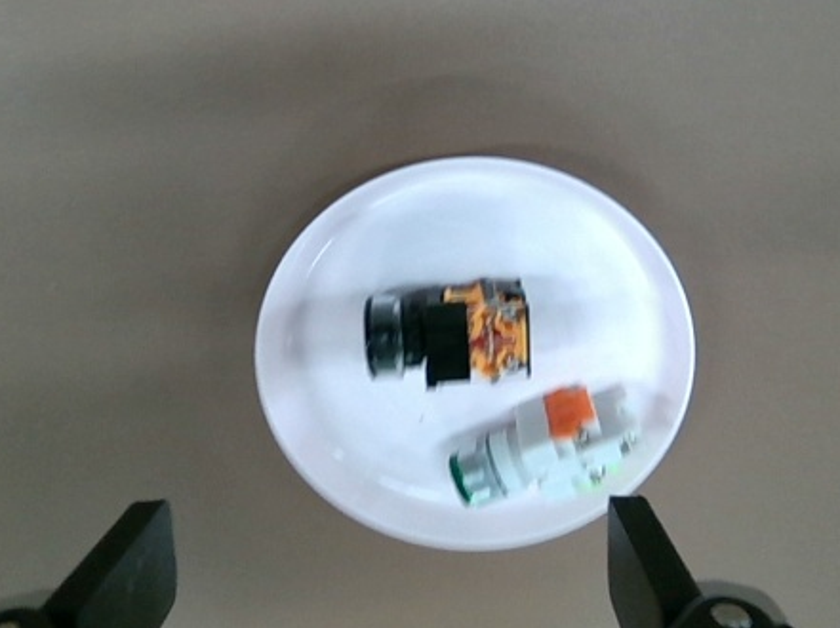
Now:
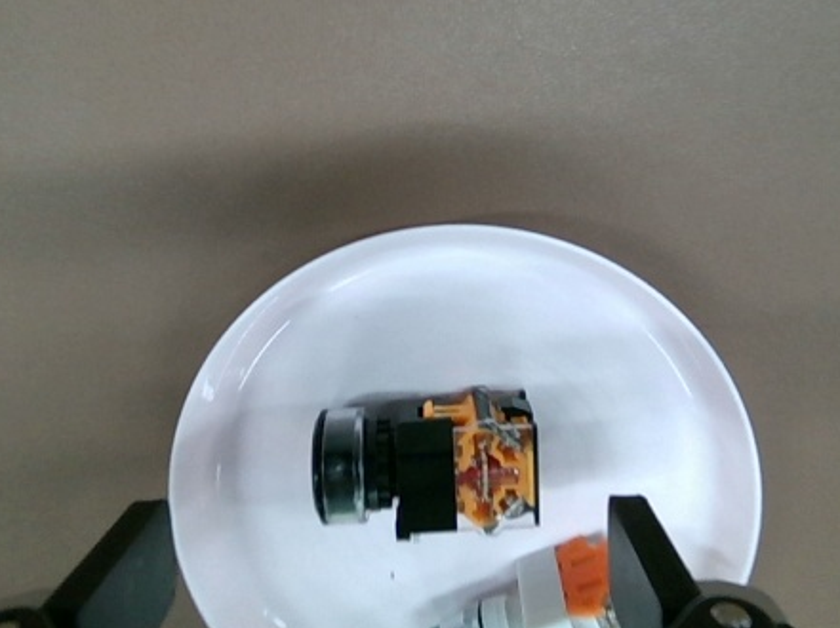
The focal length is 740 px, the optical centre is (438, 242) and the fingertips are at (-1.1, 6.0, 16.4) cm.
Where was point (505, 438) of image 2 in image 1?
[505, 315]
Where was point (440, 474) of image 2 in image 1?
[458, 342]
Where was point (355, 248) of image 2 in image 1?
[391, 176]
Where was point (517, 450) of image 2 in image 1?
[514, 323]
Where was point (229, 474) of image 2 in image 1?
[298, 345]
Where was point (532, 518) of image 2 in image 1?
[525, 372]
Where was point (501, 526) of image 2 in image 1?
[503, 378]
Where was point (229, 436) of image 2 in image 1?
[297, 317]
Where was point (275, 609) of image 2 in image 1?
[334, 445]
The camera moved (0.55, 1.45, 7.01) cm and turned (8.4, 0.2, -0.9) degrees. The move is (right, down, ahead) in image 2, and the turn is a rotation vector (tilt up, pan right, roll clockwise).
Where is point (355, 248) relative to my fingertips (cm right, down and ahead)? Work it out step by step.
In image 1: (391, 176)
Lens distortion: small
Corrected for the turn = (391, 176) rotated by (-8.4, -0.2, 0.9) degrees = (389, 284)
Disparity in y = 284 - 248 = 36 px
Pixels from centre = 284 - 242 = 42 px
Depth = (focal length * move down - pixels from centre * move ahead) / disparity = (740 * 1.45 - 42 * 7.01) / 36 = (1073 - 294.42) / 36 = 778.58 / 36 = 21.6 cm
Right of the camera = (x - centre x) * depth / focal length = (355 - 438) * 21.6 / 740 = -2.4 cm
Down from the camera = (y - centre y) * depth / focal length = (248 - 242) * 21.6 / 740 = 0.2 cm
Offset = (right, down, depth) - fingertips = (-2.4, 0.2, 21.6) - (-1.1, 6.0, 16.4) = (-1.3, -5.8, 5.2) cm
Is that point where the fingertips would close? no
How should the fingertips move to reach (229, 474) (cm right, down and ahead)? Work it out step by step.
In image 1: (298, 345)
Lens distortion: small
Corrected for the turn = (298, 345) rotated by (-8.4, -0.2, 0.9) degrees = (288, 456)
Disparity in x = 288 - 229 = 59 px
Pixels from centre = 288 - 438 = -150 px
Depth = (focal length * move right - pixels from centre * move ahead) / disparity = (740 * 0.55 - (-150) * 7.01) / 59 = (407 - (-1051.5)) / 59 = 1458.5 / 59 = 24.7 cm
Right of the camera = (x - centre x) * depth / focal length = (229 - 438) * 24.7 / 740 = -7.0 cm
Down from the camera = (y - centre y) * depth / focal length = (474 - 242) * 24.7 / 740 = 7.7 cm
Offset = (right, down, depth) - fingertips = (-7.0, 7.7, 24.7) - (-1.1, 6.0, 16.4) = (-5.9, 1.7, 8.3) cm
Is that point where the fingertips would close? no
